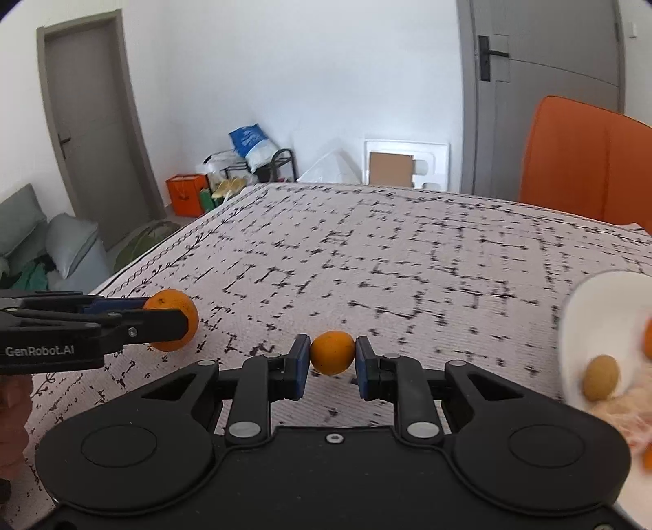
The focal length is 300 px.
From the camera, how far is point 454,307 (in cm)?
20.7

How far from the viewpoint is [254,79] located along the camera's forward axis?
5.268 feet

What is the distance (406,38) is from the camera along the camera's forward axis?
116.0 cm

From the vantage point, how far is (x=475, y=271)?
24.0cm

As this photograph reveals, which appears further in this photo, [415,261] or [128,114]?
[128,114]

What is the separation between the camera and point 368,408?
6.17 inches

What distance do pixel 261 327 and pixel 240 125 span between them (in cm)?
201.5

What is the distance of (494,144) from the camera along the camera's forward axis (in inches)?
50.21

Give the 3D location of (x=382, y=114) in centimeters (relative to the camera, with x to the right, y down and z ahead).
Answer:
(25.6, -82.3, 146.0)

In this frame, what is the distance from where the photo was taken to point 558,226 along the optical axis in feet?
0.936

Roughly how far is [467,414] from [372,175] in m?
1.659

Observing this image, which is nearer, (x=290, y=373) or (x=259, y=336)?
(x=290, y=373)

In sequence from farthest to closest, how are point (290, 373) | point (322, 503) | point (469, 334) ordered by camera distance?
1. point (469, 334)
2. point (290, 373)
3. point (322, 503)

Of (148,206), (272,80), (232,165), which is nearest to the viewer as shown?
(272,80)

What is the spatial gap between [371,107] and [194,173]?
1523mm

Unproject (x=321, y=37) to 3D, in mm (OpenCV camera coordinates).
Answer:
(-73, -1268, 1311)

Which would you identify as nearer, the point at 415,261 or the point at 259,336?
the point at 259,336

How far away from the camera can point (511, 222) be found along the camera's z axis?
303 millimetres

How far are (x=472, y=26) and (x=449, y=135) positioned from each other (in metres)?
0.612

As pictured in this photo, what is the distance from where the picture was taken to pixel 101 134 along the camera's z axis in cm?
174.2

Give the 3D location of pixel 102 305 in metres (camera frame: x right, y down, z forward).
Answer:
(-0.154, 0.024, 0.157)

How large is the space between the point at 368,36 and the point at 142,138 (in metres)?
2.039

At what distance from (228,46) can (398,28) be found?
3.630 ft
